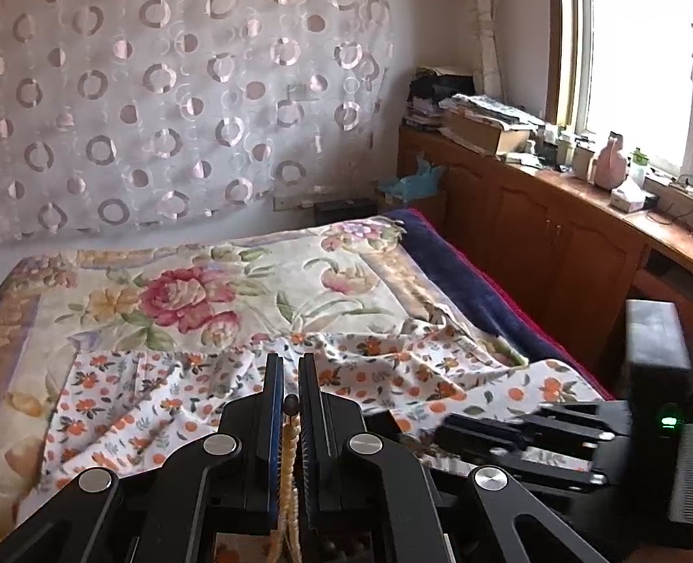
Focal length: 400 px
Pixel (348, 74) has a depth from the camera of one hundred eighty-eight centimetres.
Looking through the camera, pixel (256, 199) is about two hundred five centimetres away.
The distance from pixel (256, 199) to pixel (240, 103) is fifty-two centimetres.
The camera depth at pixel (81, 84) is one hundred thirty-six centimetres.
The range from the camera to pixel (503, 349) is ninety-three centimetres.
Between pixel (240, 103) and pixel (327, 301), the more distant from the lens is pixel (240, 103).
